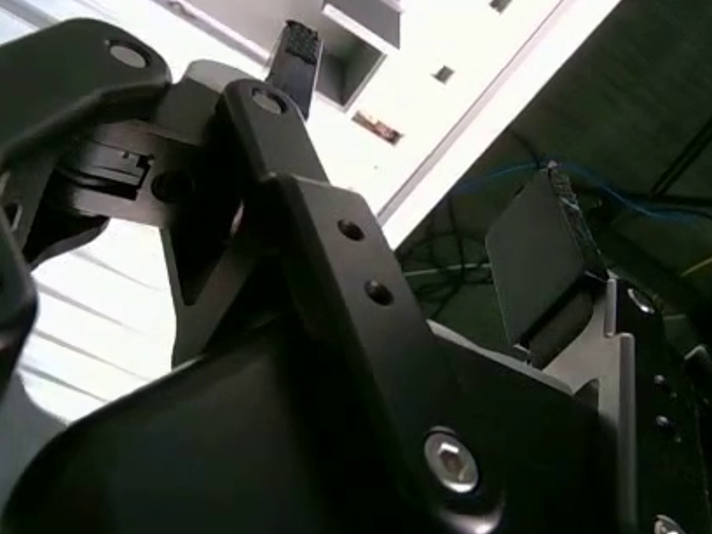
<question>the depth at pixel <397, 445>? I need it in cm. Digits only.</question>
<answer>6.7</answer>
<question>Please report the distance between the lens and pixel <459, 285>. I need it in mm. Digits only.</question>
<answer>1506</answer>
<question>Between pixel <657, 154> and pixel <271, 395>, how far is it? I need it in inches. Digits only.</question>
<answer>52.6</answer>
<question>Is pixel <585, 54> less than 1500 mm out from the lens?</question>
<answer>Yep</answer>
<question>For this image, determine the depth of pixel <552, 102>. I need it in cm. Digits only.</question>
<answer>120.9</answer>
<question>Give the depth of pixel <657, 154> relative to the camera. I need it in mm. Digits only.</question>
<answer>1265</answer>
